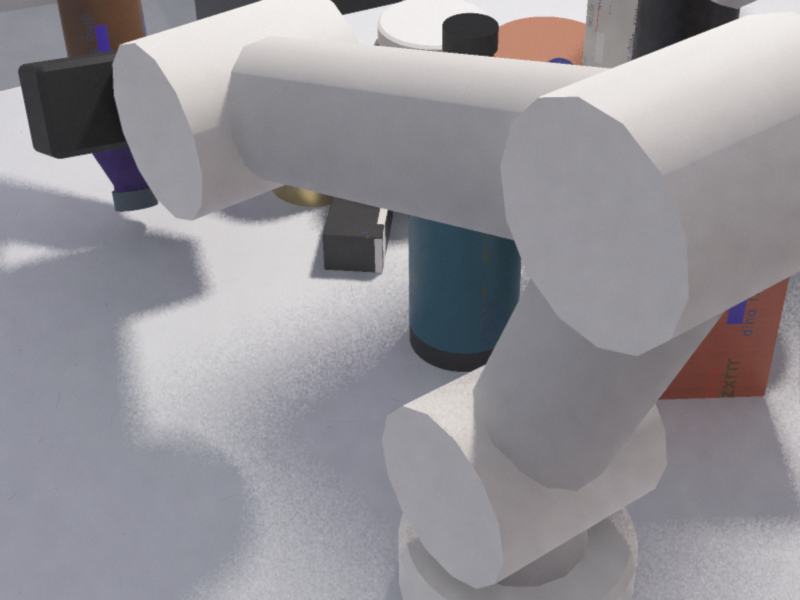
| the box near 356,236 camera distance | 88 centimeters |
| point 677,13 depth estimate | 86 centimeters |
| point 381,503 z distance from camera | 73 centimeters |
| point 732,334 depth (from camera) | 76 centimeters |
